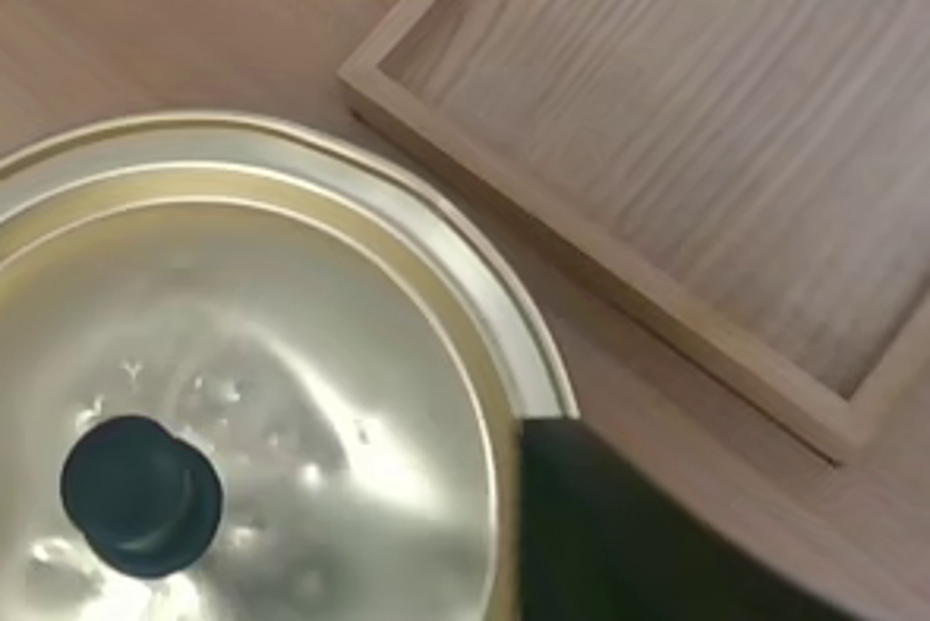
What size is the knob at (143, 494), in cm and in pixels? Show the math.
True span: about 2.7 cm
Endpoints: (89, 549), (193, 444)
Apparent span = sqrt((193 - 89)^2 + (549 - 444)^2) = 148 px
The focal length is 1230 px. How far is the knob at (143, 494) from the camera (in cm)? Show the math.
Distance from the camera = focal length * true span / apparent span = 1230 * 2.7 / 148 = 22.4 cm
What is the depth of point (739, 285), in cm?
30.7
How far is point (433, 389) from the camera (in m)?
0.248
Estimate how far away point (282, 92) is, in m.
0.358
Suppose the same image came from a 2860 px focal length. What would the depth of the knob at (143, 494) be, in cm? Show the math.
Distance from the camera = focal length * true span / apparent span = 2860 * 2.7 / 148 = 52.2 cm
